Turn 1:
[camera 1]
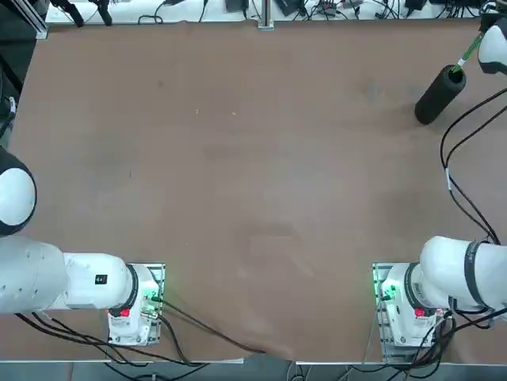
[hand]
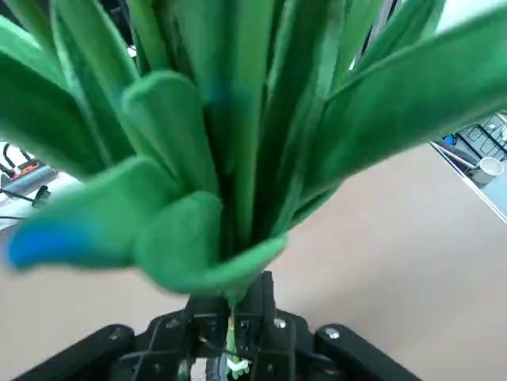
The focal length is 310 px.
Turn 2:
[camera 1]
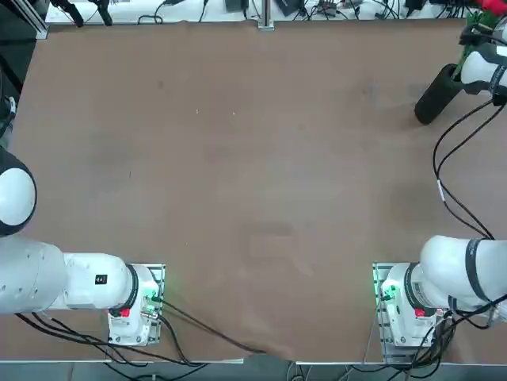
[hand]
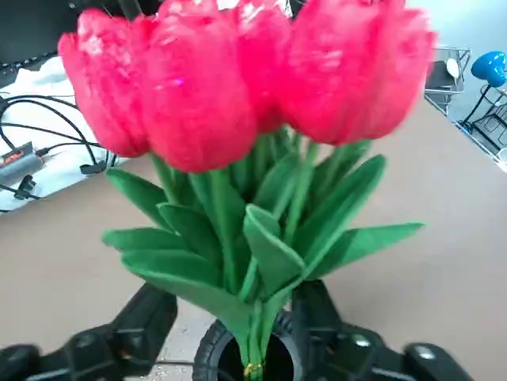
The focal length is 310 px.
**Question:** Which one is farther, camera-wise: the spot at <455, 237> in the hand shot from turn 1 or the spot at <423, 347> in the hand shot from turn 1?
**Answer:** spot at <455, 237> in the hand shot from turn 1

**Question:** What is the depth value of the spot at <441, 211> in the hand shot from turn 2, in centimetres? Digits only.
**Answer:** 47

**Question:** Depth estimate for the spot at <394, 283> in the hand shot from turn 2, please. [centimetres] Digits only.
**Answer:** 42

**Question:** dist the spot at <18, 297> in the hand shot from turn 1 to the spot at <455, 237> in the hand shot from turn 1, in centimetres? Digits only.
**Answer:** 74

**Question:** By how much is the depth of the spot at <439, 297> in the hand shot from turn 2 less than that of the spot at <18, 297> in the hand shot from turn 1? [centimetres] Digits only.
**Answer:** 10

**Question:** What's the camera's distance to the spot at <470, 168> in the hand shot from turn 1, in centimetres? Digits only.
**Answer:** 131

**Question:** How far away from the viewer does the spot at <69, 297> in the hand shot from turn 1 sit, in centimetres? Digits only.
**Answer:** 50

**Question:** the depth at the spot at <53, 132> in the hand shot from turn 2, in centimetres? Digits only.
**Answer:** 61

